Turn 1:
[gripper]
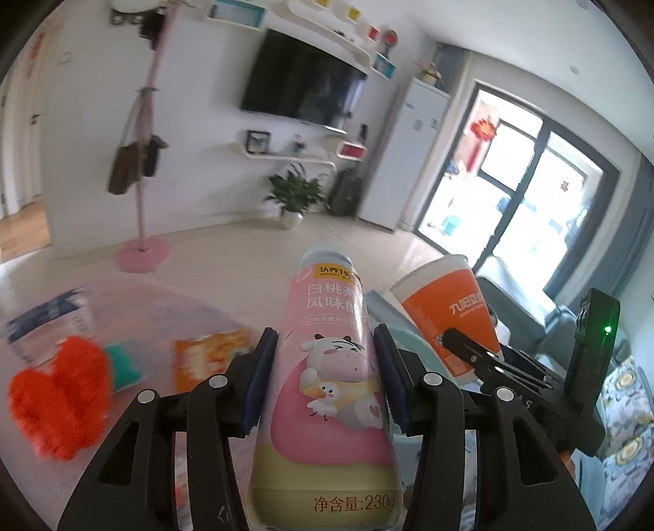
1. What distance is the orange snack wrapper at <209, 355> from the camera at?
24.9 centimetres.
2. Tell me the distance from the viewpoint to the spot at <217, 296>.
Estimated at 125.7 centimetres.
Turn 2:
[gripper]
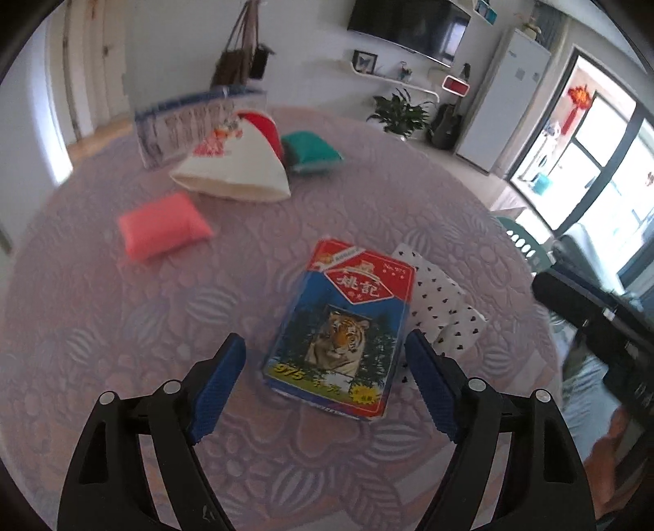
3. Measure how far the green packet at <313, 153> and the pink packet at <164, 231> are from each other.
My estimate is 12.7 centimetres.
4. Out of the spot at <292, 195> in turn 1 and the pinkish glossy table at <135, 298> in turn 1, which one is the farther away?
The spot at <292, 195> in turn 1 is further.
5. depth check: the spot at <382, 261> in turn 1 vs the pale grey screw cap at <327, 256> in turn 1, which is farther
It's the spot at <382, 261> in turn 1.
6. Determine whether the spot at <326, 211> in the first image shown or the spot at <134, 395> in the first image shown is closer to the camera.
The spot at <134, 395> in the first image shown sits closer.
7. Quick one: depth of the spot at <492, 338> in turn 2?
That's 14.7 centimetres.
